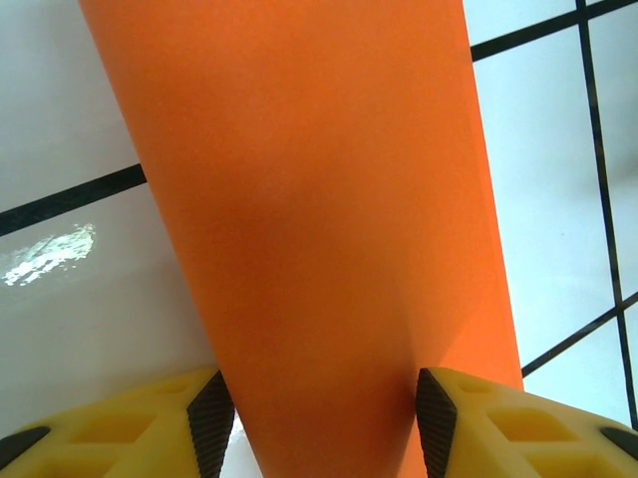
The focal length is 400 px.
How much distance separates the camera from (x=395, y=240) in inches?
3.65

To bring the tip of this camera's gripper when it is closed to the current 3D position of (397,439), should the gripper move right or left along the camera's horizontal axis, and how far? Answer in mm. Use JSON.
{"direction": "right", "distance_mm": 19}

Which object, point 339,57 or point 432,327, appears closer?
point 339,57

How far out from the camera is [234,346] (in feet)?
0.27

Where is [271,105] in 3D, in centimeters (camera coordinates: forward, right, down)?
(7.5, -0.9, -2.6)

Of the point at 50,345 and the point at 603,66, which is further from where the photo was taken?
the point at 603,66

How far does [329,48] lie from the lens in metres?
0.08

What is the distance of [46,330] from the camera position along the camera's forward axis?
7.9cm

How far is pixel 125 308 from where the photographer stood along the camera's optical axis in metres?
0.08

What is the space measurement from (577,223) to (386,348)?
0.08 m

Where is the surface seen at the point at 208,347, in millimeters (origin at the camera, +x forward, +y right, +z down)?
(91, -25, 24)

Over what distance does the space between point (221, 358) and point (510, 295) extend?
0.293ft

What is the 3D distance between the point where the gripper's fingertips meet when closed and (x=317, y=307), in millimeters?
22

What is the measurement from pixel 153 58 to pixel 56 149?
2.7 cm

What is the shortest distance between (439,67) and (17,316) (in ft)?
0.35

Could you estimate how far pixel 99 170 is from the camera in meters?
0.08

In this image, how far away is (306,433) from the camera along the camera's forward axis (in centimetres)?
9.0

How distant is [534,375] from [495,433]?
0.280ft

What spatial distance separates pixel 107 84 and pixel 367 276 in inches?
2.60

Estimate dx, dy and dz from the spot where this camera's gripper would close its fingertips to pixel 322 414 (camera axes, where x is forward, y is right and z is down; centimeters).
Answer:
(-0.4, 0.0, 0.6)

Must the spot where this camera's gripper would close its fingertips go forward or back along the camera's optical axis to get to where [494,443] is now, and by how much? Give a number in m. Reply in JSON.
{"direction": "back", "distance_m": 0.035}

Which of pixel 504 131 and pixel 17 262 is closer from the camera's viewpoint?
pixel 17 262

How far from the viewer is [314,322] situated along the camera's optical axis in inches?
3.34

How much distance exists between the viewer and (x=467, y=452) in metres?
0.06

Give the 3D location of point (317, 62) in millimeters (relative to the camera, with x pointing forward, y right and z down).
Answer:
(78, 0, -36)
